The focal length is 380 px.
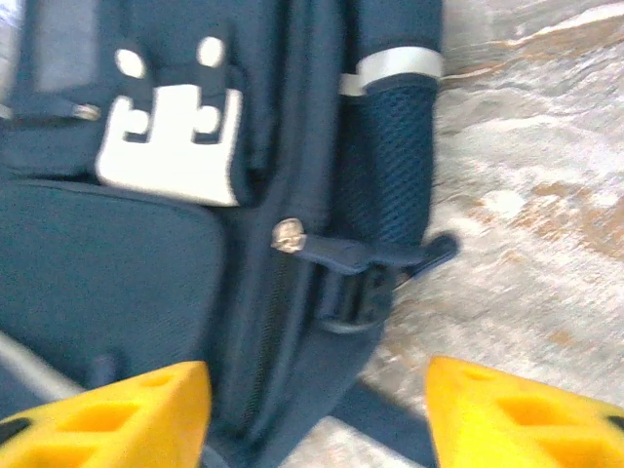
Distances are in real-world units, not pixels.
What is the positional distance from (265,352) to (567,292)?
0.136 metres

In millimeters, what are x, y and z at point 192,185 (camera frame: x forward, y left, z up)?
(195, 62, 25)

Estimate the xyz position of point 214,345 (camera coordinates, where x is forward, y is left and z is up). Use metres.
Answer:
(0.177, 0.047, -0.052)

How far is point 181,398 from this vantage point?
78 mm

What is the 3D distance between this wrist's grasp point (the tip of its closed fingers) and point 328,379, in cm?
7.9

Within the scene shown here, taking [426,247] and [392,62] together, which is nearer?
[392,62]

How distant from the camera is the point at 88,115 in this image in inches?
9.87

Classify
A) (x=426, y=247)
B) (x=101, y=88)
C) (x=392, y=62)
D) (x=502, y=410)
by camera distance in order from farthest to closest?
1. (x=101, y=88)
2. (x=426, y=247)
3. (x=392, y=62)
4. (x=502, y=410)

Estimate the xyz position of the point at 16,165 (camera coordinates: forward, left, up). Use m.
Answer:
(0.286, 0.226, 0.052)

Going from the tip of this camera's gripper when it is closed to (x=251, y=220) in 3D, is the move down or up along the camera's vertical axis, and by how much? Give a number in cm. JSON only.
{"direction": "up", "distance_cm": 4.2}

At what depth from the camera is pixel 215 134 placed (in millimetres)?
187

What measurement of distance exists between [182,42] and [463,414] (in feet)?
0.722

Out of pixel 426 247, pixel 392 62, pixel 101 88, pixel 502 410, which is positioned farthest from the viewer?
pixel 101 88

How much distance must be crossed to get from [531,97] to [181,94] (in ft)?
0.582

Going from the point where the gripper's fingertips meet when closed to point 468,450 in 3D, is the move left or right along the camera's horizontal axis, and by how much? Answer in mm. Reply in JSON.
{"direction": "right", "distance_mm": 28}

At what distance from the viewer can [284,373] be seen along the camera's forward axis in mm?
165

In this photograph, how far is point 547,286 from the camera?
0.556 feet

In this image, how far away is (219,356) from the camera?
6.88 inches

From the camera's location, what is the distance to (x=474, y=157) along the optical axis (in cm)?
18.9

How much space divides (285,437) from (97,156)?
202 mm

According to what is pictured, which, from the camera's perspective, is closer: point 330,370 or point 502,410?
point 502,410

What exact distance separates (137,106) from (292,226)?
131mm

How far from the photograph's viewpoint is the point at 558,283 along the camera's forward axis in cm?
16.8

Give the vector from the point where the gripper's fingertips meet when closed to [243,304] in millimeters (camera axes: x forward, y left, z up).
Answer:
(77, 33, 4)

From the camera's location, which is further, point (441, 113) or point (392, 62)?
point (441, 113)

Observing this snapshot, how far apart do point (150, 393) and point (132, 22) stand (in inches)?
9.57

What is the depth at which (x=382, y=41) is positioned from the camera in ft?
0.495
